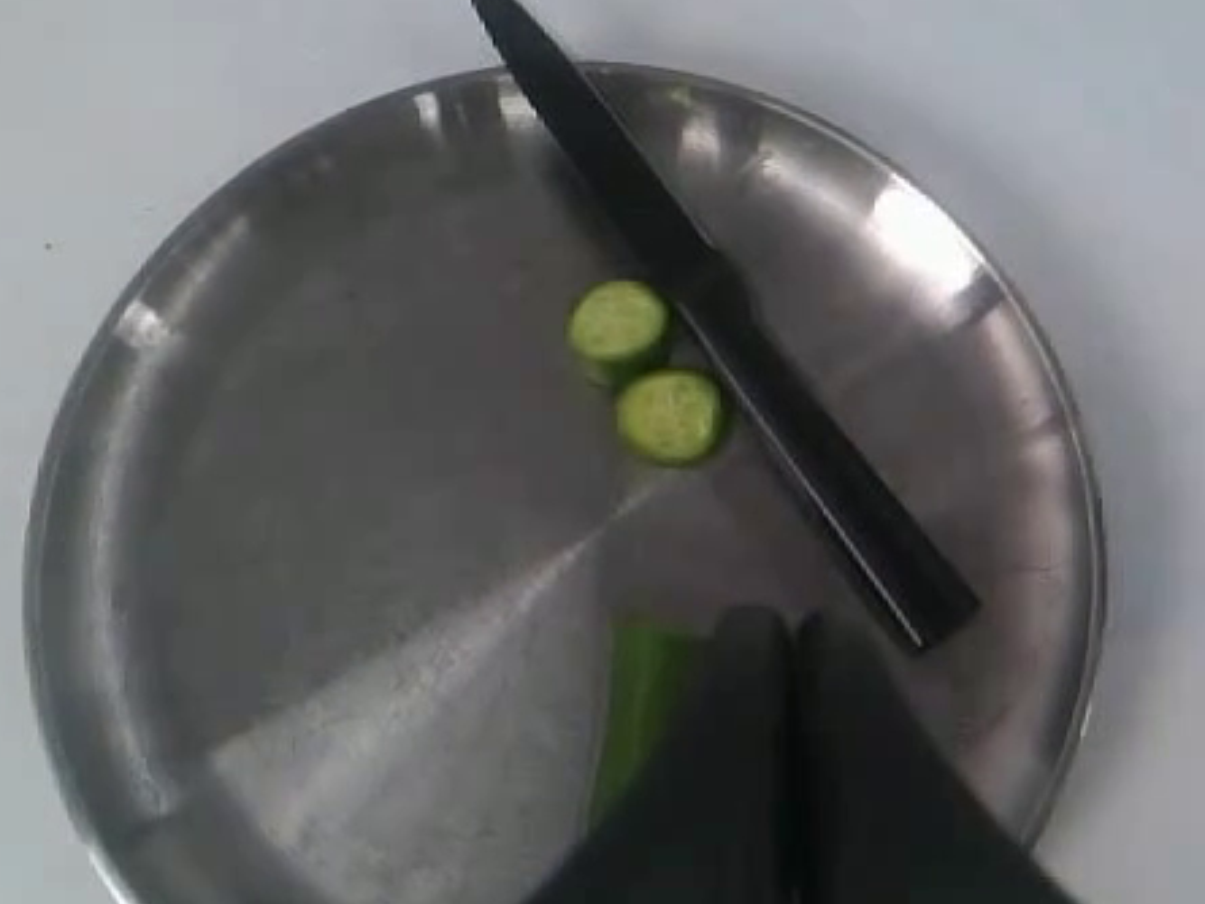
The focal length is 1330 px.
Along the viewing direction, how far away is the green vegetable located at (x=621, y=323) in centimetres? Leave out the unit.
35.8
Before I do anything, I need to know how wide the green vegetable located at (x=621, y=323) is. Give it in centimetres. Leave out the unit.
2.8
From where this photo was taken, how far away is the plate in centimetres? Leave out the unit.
33.5
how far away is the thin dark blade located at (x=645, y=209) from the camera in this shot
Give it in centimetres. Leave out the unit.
36.9
